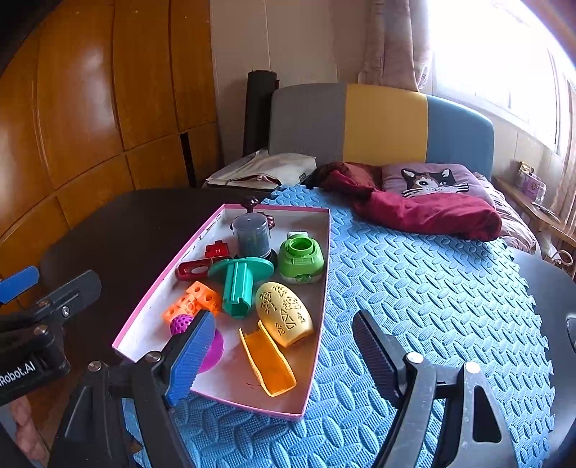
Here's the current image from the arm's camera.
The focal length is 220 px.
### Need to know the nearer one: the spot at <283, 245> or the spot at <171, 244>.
The spot at <283, 245>

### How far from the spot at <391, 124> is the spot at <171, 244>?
Around 93.5cm

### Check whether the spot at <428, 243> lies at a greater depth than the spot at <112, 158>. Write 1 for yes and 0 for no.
0

